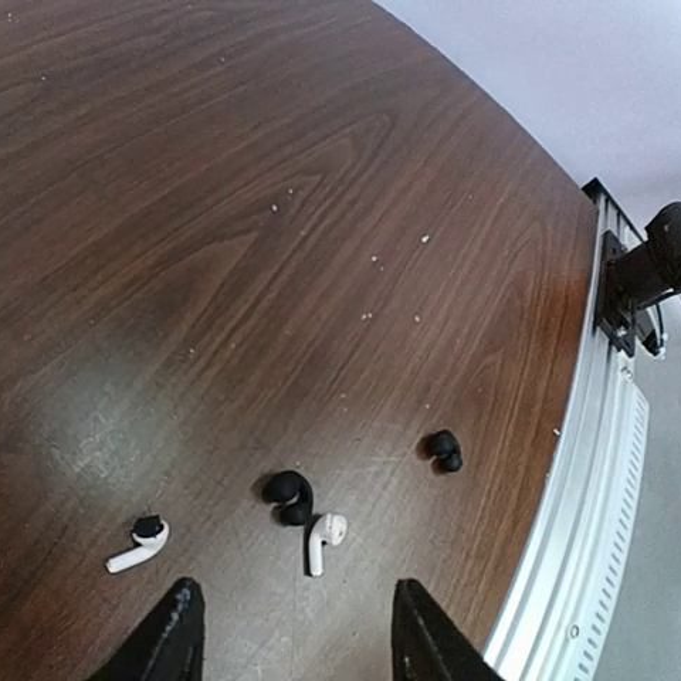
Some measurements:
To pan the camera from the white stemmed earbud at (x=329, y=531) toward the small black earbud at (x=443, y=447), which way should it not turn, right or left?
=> Left.
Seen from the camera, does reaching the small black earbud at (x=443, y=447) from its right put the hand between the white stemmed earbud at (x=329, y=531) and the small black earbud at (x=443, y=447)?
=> No.
